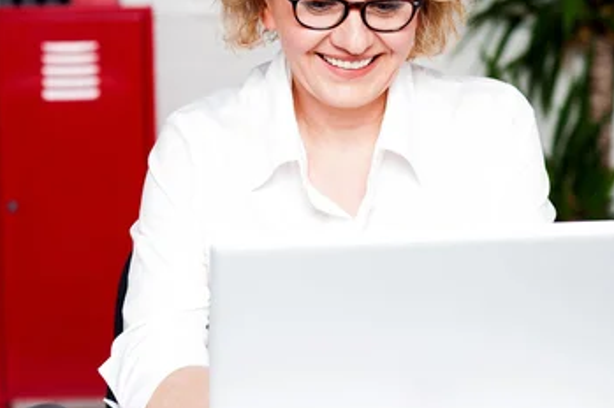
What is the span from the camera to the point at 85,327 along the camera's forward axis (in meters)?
4.01

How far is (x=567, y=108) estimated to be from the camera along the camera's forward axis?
4.02m

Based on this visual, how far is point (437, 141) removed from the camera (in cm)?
223

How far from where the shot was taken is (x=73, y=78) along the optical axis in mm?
3865

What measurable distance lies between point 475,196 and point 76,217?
76.7 inches

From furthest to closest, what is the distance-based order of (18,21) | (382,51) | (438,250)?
(18,21) > (382,51) > (438,250)

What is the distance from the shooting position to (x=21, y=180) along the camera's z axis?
12.9 ft

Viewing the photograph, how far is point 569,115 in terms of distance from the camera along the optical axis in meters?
4.07

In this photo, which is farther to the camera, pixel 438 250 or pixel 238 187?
pixel 238 187

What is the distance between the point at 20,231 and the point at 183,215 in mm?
1955

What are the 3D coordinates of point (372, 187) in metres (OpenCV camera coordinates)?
(0.10, -0.02, 2.19)

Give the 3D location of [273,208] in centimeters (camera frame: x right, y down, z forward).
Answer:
(-5, 1, 218)

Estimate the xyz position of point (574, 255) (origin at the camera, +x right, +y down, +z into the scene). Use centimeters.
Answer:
(25, 5, 142)

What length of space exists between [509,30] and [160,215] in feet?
7.30

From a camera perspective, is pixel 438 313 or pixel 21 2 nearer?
pixel 438 313

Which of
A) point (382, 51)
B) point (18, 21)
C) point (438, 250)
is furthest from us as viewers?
point (18, 21)

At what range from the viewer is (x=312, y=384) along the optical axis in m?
1.42

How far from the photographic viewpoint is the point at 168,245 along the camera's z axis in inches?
80.3

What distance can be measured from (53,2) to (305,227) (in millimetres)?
1919

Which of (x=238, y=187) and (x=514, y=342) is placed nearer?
(x=514, y=342)

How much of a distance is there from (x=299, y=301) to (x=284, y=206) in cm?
79

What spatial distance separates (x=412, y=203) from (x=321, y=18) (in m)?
0.33

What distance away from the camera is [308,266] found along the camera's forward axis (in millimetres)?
1394
